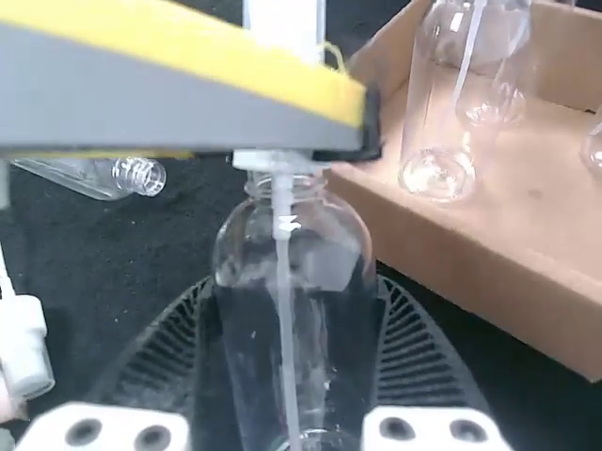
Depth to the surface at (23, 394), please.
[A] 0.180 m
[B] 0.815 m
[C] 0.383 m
A
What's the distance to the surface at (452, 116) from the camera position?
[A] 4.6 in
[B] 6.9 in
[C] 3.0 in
B
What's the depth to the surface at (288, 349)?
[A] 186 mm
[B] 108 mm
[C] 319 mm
B
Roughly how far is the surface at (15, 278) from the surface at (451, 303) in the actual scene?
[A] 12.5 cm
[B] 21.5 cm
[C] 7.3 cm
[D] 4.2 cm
B
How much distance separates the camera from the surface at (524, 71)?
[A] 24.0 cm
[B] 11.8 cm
A
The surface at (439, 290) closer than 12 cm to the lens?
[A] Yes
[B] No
B
